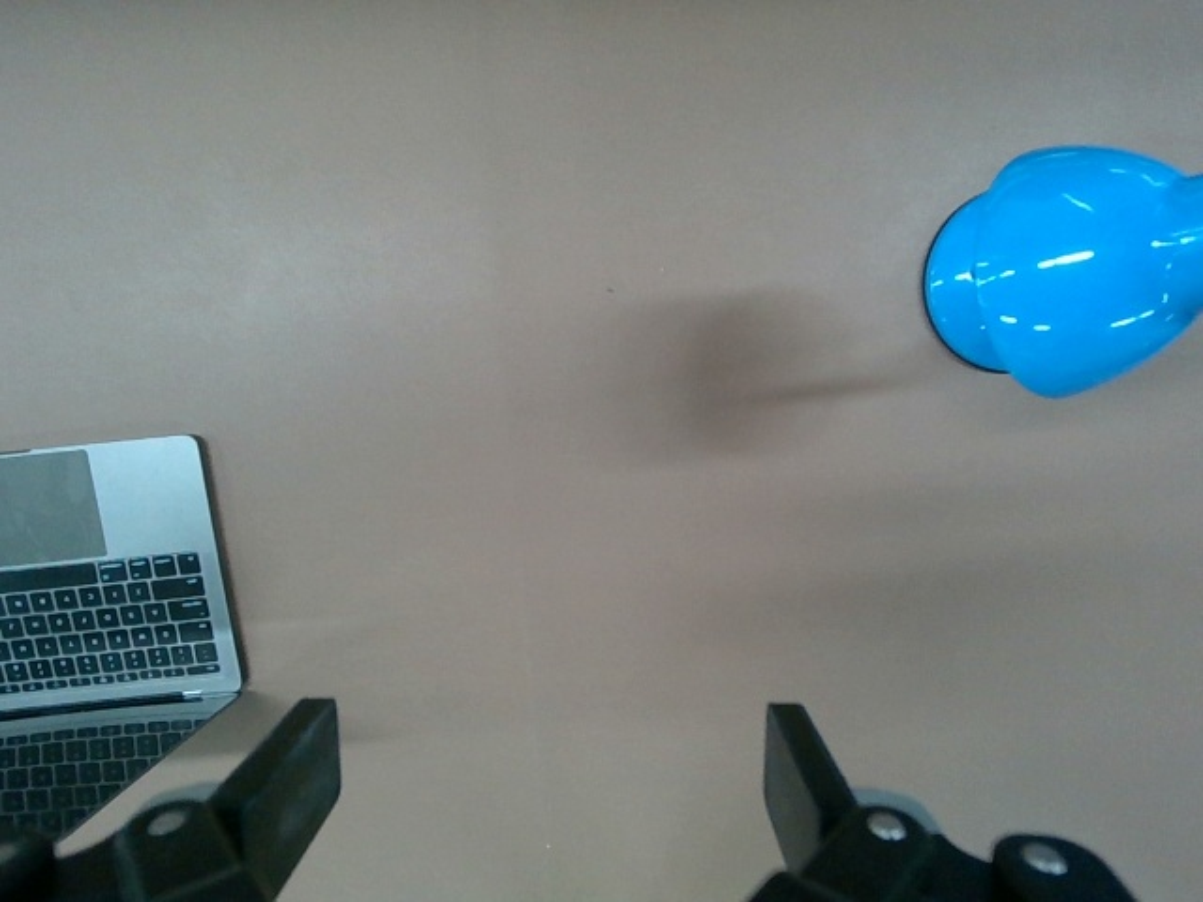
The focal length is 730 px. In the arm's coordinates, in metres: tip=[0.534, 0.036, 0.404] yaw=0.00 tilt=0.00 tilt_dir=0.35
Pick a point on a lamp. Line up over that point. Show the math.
Lamp: pixel (1062, 277)
Going straight down, the gripper lands at: (586, 469)
Error right in the picture ~ 0.216 m
Error up in the picture ~ 0.116 m
Picture right, in the arm's axes = (cos(yaw), sin(yaw)) = (cos(0.00), sin(0.00)) = (1.000, 0.000)
Picture up, in the arm's axes = (-sin(yaw), cos(yaw)) = (0.000, 1.000)
Move = error right * picture right + error up * picture up = 0.216 * (1.000, 0.000) + 0.116 * (0.000, 1.000) = (0.216, 0.116) m
New position = tip + move = (0.534, 0.036) + (0.216, 0.116) = (0.750, 0.152) m
Length of the move = sqrt(0.216**2 + 0.116**2) = 0.245 m
Lined up already (within 0.02 m)? 0.245 >= 0.02, so no
